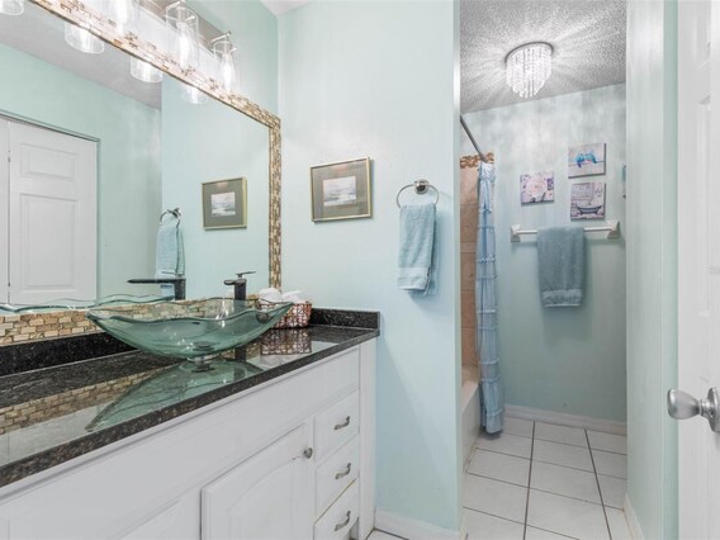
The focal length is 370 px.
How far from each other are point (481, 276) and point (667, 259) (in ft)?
4.41

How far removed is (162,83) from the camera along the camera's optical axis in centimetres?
137

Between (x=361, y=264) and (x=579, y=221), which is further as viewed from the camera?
(x=579, y=221)

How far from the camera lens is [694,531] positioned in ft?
3.11

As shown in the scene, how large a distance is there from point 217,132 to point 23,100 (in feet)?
2.37

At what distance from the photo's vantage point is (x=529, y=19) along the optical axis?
2057 mm

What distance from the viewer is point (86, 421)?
2.13 ft

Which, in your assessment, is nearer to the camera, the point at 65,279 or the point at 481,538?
the point at 65,279

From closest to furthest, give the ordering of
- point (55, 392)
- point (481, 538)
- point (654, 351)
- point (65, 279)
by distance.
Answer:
point (55, 392), point (65, 279), point (654, 351), point (481, 538)

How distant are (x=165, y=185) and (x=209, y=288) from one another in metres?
0.45

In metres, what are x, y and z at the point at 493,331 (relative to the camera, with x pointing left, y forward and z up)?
(-0.91, 2.58, -0.42)

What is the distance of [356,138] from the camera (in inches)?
68.2

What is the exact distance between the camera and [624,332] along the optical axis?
2679 millimetres

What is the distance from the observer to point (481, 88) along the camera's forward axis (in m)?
2.76

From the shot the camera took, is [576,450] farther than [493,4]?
Yes

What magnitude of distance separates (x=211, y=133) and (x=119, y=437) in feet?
4.32

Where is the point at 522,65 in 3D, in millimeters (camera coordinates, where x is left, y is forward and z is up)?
(-984, 2290, 1240)

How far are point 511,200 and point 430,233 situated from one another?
1781 mm

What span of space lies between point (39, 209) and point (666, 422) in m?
1.99

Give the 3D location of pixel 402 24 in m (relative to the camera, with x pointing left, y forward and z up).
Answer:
(-0.18, 1.64, 1.07)

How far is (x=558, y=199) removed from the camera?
2847 millimetres

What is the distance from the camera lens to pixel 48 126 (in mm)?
1022

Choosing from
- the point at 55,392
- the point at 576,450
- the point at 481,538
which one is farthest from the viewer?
the point at 576,450
